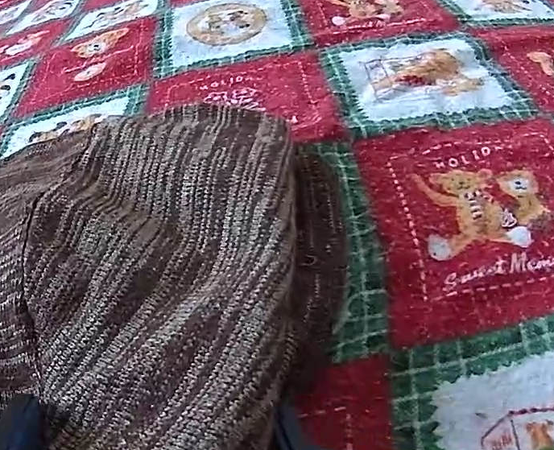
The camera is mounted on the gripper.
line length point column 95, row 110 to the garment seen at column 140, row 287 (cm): 17.7
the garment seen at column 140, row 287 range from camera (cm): 11.5
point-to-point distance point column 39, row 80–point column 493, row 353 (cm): 31.7
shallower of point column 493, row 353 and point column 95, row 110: point column 493, row 353
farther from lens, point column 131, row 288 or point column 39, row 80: point column 39, row 80
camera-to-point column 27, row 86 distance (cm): 30.5
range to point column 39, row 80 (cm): 30.6
